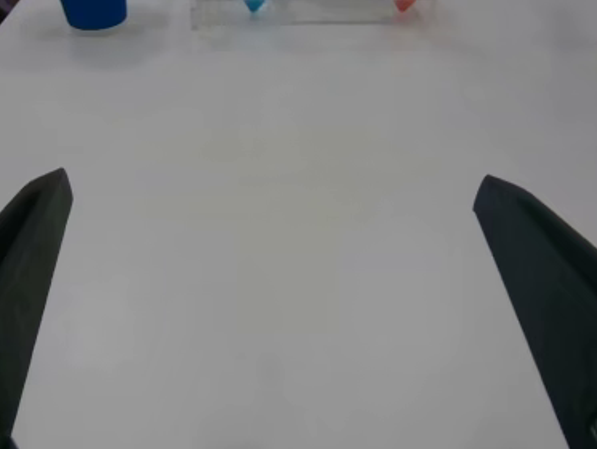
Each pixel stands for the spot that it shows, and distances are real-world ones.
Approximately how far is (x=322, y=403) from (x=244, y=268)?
0.276 feet

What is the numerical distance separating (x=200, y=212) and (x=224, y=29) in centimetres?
25.8

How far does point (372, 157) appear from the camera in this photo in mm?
366

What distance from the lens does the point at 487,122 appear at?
1.340 feet

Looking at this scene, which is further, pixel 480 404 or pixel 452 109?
pixel 452 109

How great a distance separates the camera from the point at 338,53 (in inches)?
18.69

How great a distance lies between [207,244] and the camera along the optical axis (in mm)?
294

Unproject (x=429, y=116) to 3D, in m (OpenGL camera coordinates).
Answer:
(0.098, 0.083, -0.409)

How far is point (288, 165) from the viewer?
352 mm

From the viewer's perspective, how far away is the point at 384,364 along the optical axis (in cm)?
25.2

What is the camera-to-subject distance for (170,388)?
230 mm

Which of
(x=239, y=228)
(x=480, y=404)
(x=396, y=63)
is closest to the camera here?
(x=480, y=404)

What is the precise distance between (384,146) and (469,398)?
0.187 m

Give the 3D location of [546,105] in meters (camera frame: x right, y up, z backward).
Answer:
(0.194, 0.095, -0.434)

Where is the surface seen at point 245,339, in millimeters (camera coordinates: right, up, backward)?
(-26, -56, -253)

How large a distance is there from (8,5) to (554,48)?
90.69 inches

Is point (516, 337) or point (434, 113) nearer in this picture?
point (516, 337)

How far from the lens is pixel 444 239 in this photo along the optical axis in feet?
1.034

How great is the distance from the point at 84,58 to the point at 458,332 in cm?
37.7

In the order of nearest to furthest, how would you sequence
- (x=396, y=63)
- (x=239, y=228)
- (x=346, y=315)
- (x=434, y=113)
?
(x=346, y=315), (x=239, y=228), (x=434, y=113), (x=396, y=63)

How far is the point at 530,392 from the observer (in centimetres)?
25.1

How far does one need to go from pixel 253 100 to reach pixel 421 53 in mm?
175

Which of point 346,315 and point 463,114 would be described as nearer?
point 346,315
